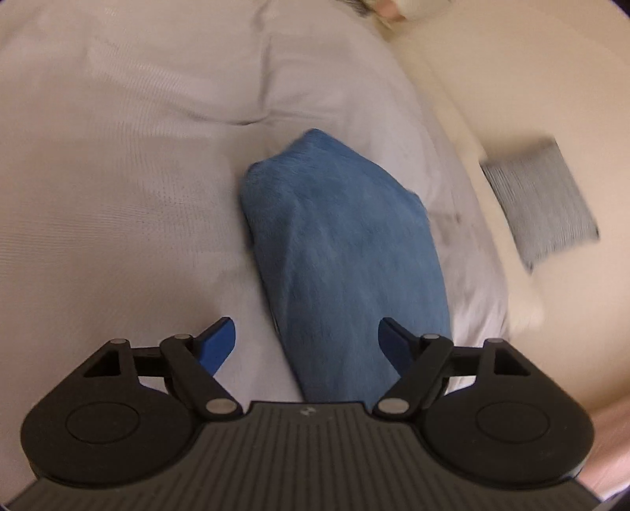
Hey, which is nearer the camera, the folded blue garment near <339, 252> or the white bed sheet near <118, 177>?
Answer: The white bed sheet is closer.
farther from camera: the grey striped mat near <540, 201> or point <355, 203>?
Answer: Looks like the grey striped mat near <540, 201>.
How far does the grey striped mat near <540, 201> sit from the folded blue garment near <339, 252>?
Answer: Approximately 96.1 cm.
